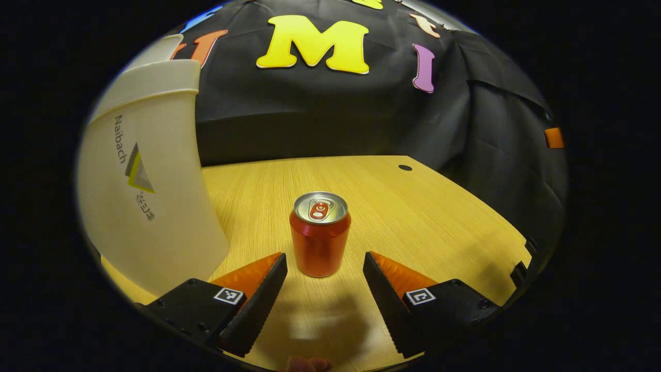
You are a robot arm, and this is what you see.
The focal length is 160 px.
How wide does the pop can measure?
54 millimeters

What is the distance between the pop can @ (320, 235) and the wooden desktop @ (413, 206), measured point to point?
274 millimeters

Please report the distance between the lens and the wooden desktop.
331 millimeters

